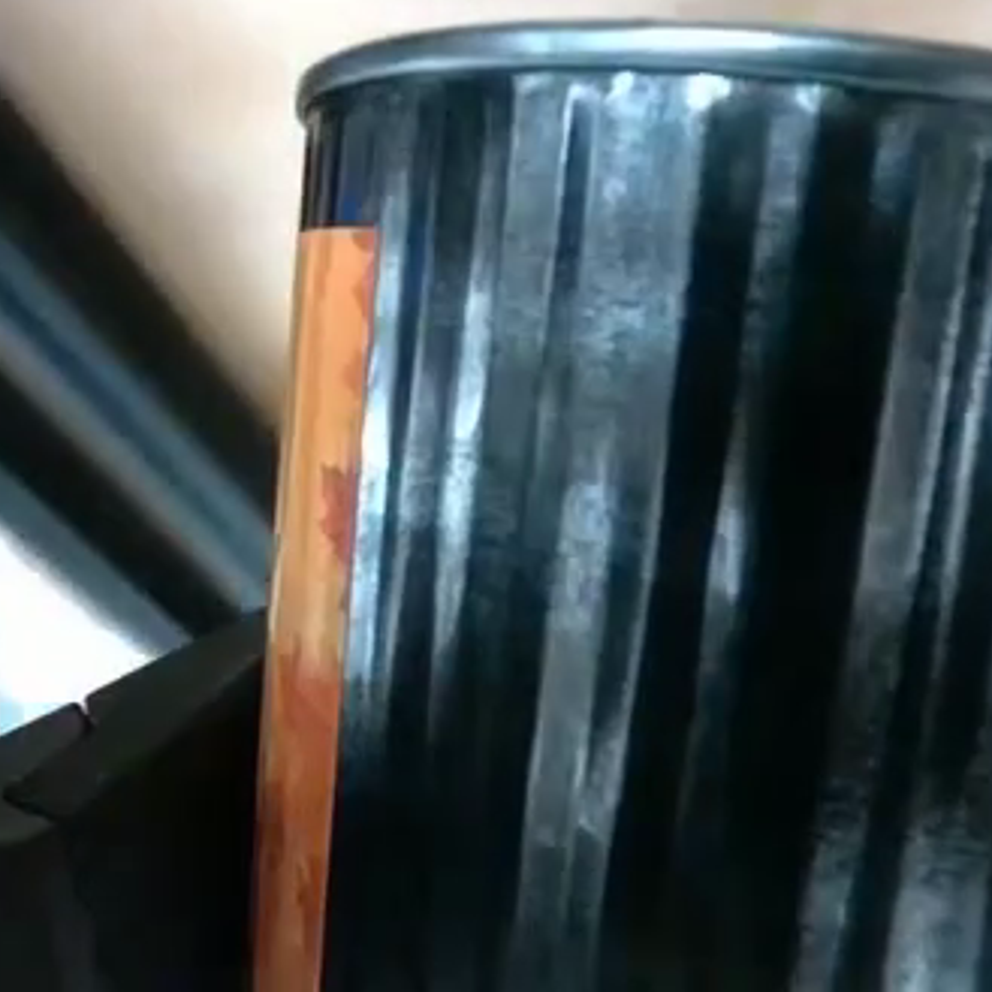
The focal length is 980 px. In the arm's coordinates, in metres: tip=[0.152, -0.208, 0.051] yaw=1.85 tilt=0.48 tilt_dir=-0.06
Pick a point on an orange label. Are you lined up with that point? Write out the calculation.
Orange label: pixel (333, 251)
Going straight down, the gripper lands at: (722, 291)
Offset right in the image ≈ -0.025 m
Offset up in the image ≈ 0.054 m
Image right, in the arm's axes = (cos(yaw), sin(yaw)) = (cos(1.85), sin(1.85)) = (-0.276, 0.961)
Image up, in the arm's axes = (-sin(yaw), cos(yaw)) = (-0.961, -0.276)
Move = offset right × image right + offset up × image up = -0.025 × (-0.276, 0.961) + 0.054 × (-0.961, -0.276) = (-0.045, -0.039) m
Target = tip + move = (0.152, -0.208) + (-0.045, -0.039) = (0.107, -0.247) m
Length of the move = √((-0.045)² + (-0.039)²) = 0.060 m
Lined up (within 0.02 m)? 0.060 ≥ 0.02, so no
